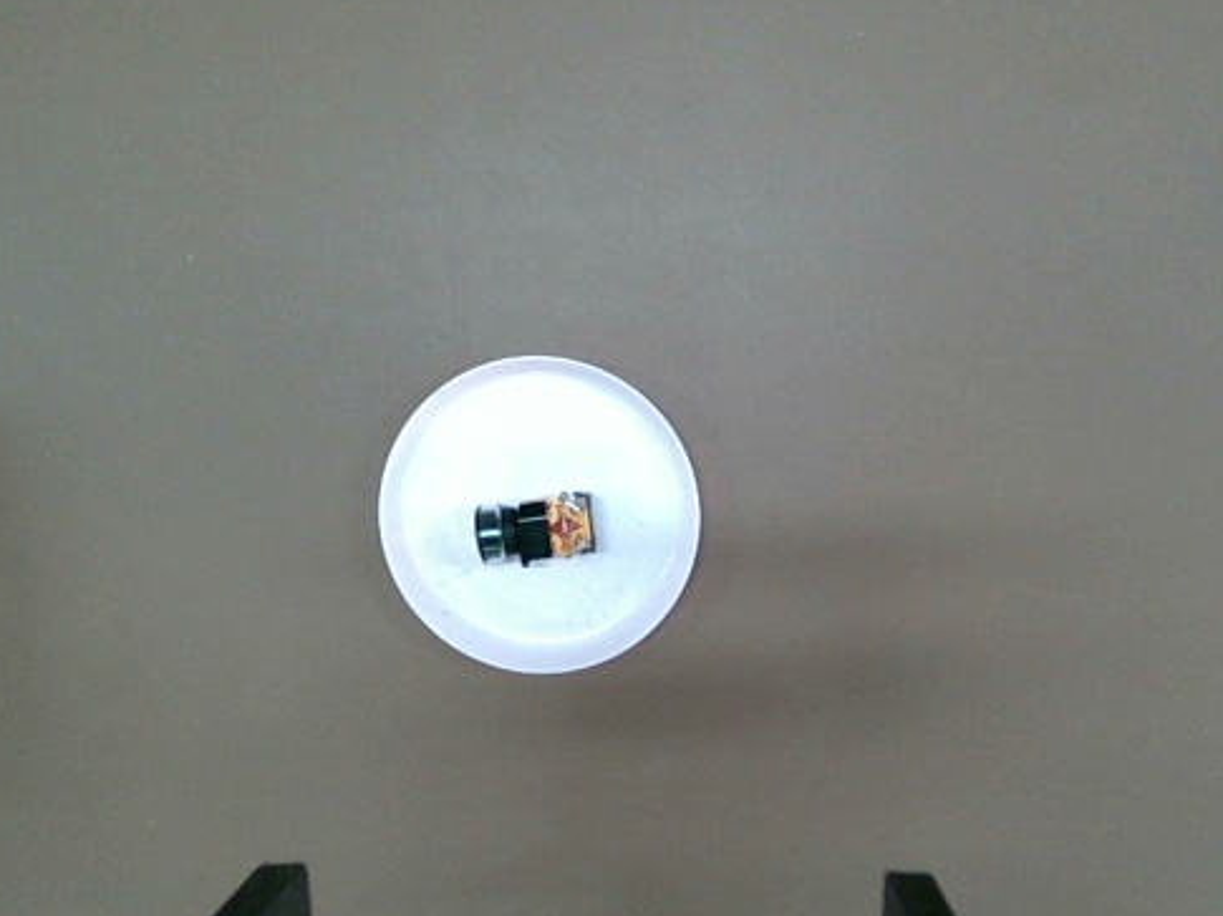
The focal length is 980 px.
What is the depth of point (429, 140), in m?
0.546
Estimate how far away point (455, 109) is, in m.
0.543
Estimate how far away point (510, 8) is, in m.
0.534
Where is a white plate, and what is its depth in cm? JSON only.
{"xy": [515, 430], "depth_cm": 57.3}
